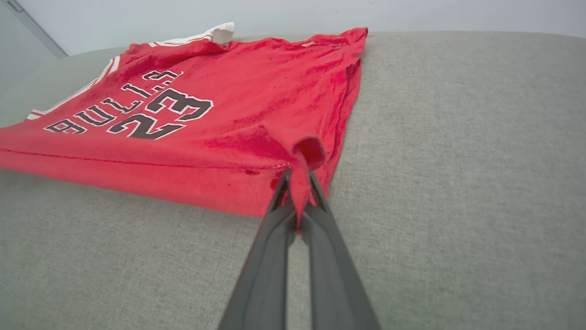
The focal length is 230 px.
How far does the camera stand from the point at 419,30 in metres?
0.455

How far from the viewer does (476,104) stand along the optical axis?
0.204 metres

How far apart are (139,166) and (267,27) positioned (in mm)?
469

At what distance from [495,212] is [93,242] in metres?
0.301

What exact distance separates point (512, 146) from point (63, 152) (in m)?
0.390

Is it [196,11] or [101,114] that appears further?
[196,11]

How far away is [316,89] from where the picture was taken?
23.5 cm

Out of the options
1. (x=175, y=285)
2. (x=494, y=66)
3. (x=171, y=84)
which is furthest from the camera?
(x=171, y=84)

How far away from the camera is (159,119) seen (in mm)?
246

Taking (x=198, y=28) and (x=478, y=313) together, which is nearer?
(x=478, y=313)

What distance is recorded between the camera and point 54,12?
0.653 metres

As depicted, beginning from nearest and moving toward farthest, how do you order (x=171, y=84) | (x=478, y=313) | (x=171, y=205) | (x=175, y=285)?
(x=478, y=313) → (x=175, y=285) → (x=171, y=205) → (x=171, y=84)

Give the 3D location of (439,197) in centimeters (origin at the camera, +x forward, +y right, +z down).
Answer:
(16.0, 10.3, 2.3)

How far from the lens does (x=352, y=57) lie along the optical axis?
26.0 cm

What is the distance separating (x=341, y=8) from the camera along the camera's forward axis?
0.464 metres

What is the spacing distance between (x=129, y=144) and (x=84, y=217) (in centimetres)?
7.9

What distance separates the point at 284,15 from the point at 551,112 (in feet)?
1.603

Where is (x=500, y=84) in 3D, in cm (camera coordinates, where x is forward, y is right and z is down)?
(21.6, 20.3, -7.8)

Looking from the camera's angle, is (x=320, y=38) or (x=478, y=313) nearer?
(x=478, y=313)

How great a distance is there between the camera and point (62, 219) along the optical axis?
0.202 m

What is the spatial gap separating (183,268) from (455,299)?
17.3cm

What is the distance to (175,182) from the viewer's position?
0.601ft

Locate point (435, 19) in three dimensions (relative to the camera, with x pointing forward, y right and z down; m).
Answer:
(0.436, 0.278, -0.285)
